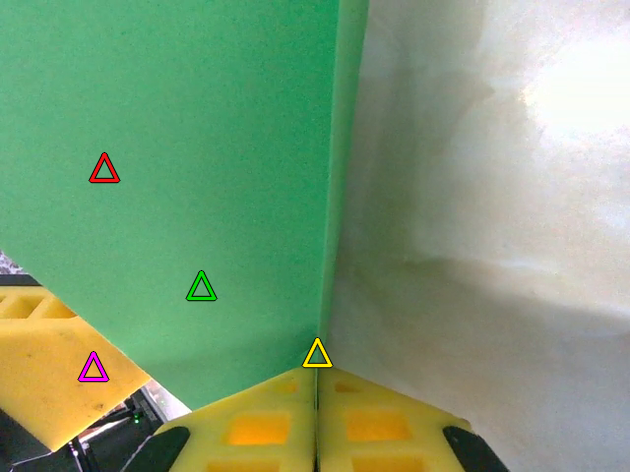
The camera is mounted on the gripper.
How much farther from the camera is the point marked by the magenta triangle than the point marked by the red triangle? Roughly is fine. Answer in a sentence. From the camera, the point marked by the magenta triangle is more distant than the point marked by the red triangle by 34 mm.
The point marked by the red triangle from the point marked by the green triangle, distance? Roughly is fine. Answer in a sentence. The 3D distance between the point marked by the red triangle and the point marked by the green triangle comes to 34 mm.
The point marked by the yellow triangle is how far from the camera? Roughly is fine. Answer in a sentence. The estimated depth of the point marked by the yellow triangle from the camera is 104 mm.
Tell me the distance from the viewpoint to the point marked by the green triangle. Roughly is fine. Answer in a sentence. From where the picture was taken, the point marked by the green triangle is about 94 mm away.
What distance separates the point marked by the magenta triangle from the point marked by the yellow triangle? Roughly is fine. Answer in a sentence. Going straight from the point marked by the magenta triangle to the point marked by the yellow triangle covers 67 mm.
